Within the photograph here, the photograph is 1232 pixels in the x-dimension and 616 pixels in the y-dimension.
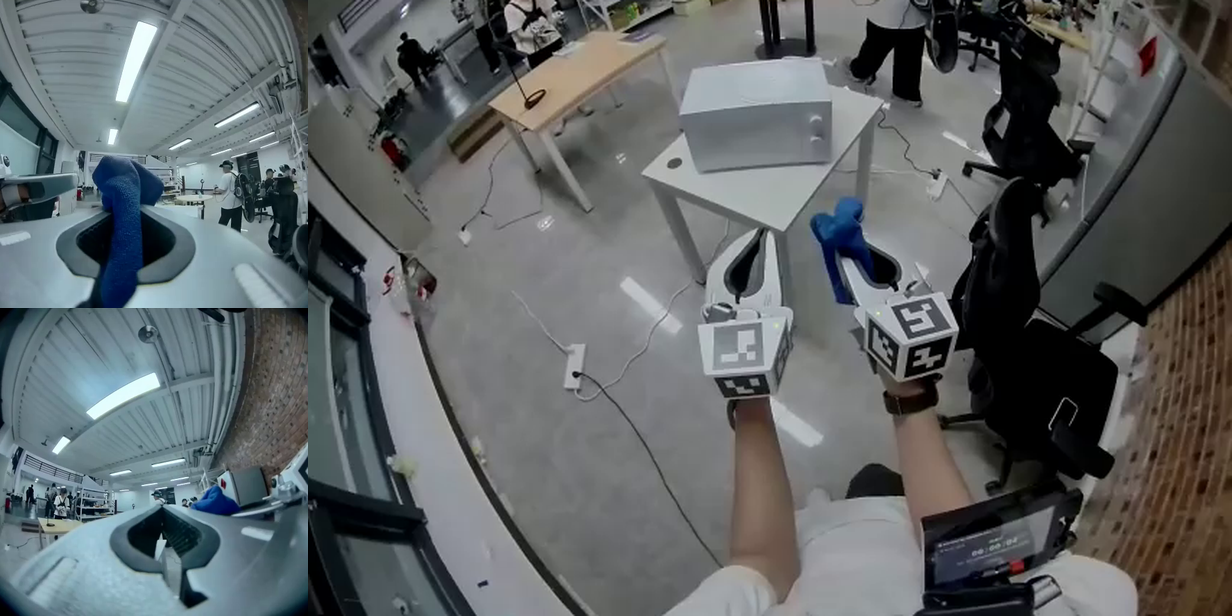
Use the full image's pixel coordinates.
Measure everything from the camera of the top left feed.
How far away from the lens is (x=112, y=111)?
2.20m

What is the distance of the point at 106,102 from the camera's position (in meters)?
1.88

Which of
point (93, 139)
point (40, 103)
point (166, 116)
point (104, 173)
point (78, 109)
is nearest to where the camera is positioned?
point (104, 173)

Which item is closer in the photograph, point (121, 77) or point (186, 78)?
point (121, 77)

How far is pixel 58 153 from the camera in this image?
2.51 meters

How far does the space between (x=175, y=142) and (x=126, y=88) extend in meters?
3.16

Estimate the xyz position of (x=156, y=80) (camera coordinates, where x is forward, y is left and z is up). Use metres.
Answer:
(1.575, -0.089, 1.251)

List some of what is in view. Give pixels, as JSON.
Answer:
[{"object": "cloth", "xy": [121, 222]}]

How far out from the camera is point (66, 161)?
259.0 cm

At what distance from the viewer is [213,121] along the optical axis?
3044mm

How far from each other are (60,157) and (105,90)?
268.3cm

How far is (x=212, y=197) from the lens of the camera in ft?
8.36

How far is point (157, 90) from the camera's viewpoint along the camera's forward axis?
71.15 inches

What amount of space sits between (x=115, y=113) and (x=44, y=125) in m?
2.00

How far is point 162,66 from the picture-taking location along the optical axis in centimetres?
132.5

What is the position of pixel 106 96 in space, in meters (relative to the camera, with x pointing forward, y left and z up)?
(1.715, 0.878, 1.142)

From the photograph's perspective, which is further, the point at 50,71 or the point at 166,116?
the point at 166,116

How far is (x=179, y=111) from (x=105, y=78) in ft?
6.01
